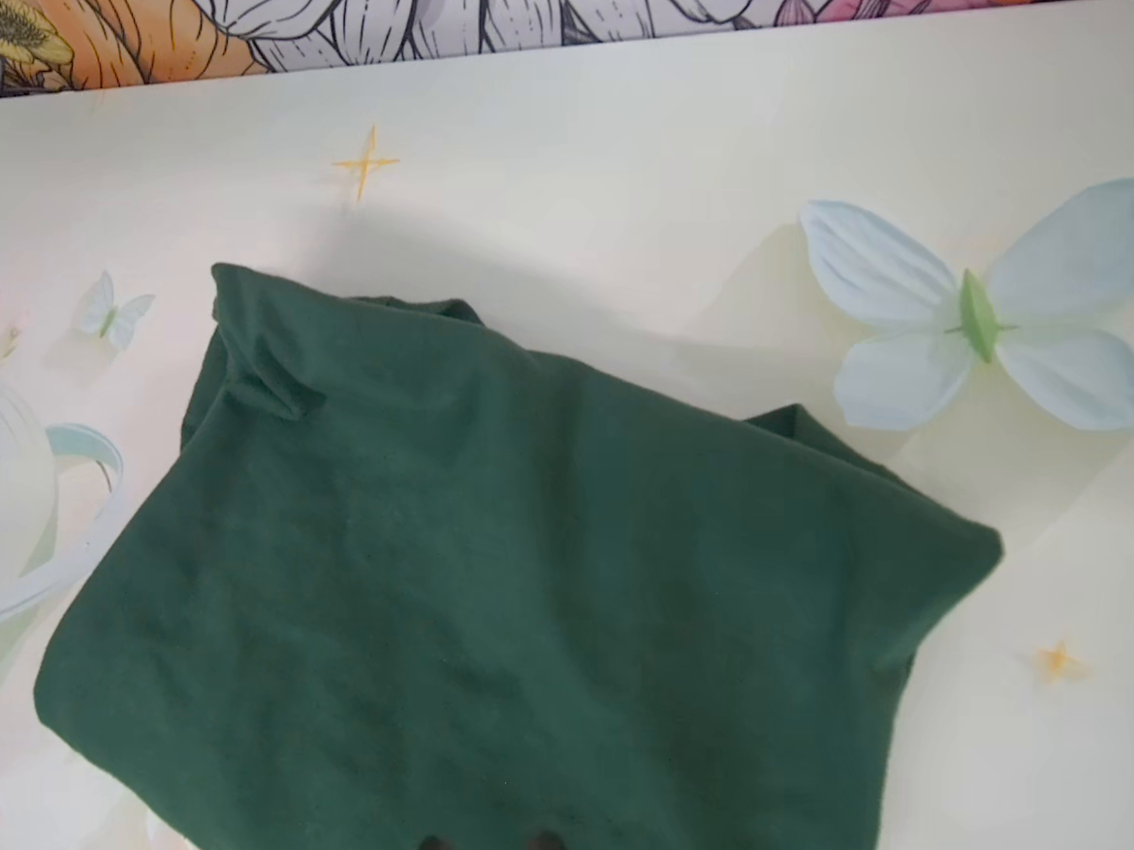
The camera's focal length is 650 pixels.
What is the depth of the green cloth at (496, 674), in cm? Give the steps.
Actual size ≈ 28.0 cm
Edge pixels: (123, 533), (878, 820)
Size in pixels = √((878 - 123)² + (820 - 533)²) = 808 px
Depth = focal length × actual size / size in pixels = 650 × 28.0 / 808 = 22.5 cm
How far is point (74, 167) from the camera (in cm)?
36.2
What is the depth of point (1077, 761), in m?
0.191
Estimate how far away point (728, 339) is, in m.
0.245
